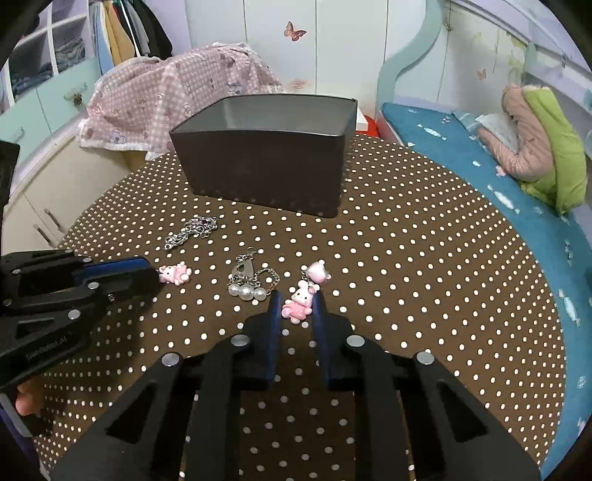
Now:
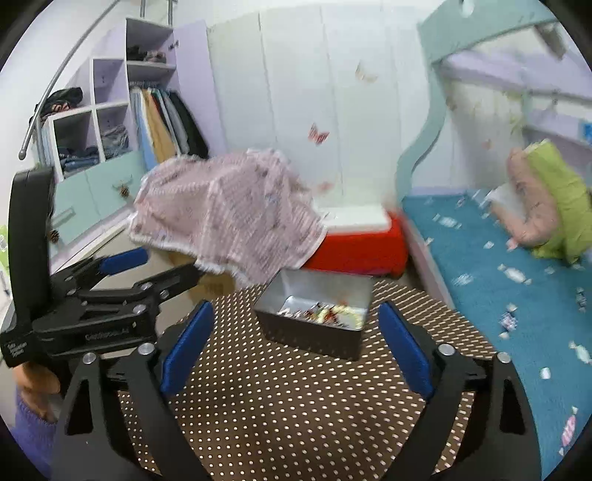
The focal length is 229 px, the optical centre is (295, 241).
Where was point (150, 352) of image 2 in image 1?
on the gripper
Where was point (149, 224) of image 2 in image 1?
[101, 128]
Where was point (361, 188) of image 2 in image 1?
[338, 89]
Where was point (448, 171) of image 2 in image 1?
[435, 87]
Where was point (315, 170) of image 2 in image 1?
[288, 67]
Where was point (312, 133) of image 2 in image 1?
[287, 31]
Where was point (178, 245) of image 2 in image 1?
[131, 144]
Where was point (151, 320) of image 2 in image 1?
on the gripper
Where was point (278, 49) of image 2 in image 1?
out of view
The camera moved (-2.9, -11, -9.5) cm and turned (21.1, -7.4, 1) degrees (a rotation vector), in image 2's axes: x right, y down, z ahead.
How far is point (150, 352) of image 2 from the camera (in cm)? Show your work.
In image 1: it moves with the camera, so can't triangulate
Depth ~ 6.5 cm
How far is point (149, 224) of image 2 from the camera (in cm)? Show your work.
In image 1: (101, 128)
Lens distortion: too large to triangulate
Depth ~ 88.5 cm
